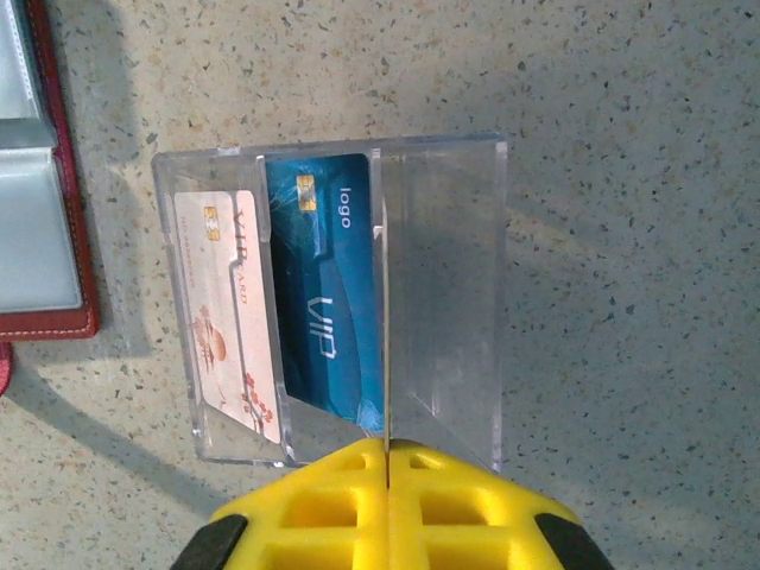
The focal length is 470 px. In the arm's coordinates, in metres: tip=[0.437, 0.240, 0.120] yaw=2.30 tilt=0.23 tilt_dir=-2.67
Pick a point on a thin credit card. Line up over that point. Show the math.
Thin credit card: at (317, 195)
Where the gripper would land: (377, 366)
Gap right in the image ≈ -0.017 m
Gap up in the image ≈ 0.051 m
Image right, in the arm's axes = (cos(yaw), sin(yaw)) = (cos(2.30), sin(2.30)) = (-0.666, 0.746)
Image up, in the arm's axes = (-sin(yaw), cos(yaw)) = (-0.746, -0.666)
Move = gap right × image right + gap up × image up = -0.017 × (-0.666, 0.746) + 0.051 × (-0.746, -0.666) = (-0.027, -0.047) m
Goal = tip + move = (0.437, 0.240) + (-0.027, -0.047) = (0.410, 0.193) m
Length of the move = √((-0.027)² + (-0.047)²) = 0.054 m
Lined up to begin with (within 0.02 m)? 0.054 ≥ 0.02, so no
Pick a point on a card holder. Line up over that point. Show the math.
Card holder: at (49, 302)
Where the gripper would land: (377, 366)
Gap right in the image ≈ -0.128 m
Gap up in the image ≈ 0.010 m
Image right, in the arm's axes = (cos(yaw), sin(yaw)) = (cos(2.30), sin(2.30)) = (-0.666, 0.746)
Image up, in the arm's axes = (-sin(yaw), cos(yaw)) = (-0.746, -0.666)
Move = gap right × image right + gap up × image up = -0.128 × (-0.666, 0.746) + 0.010 × (-0.746, -0.666) = (0.078, -0.102) m
Goal = tip + move = (0.437, 0.240) + (0.078, -0.102) = (0.515, 0.138) m
Length of the move = √(0.078² + (-0.102)²) = 0.128 m
Lined up to begin with (within 0.02 m)? 0.128 ≥ 0.02, so no
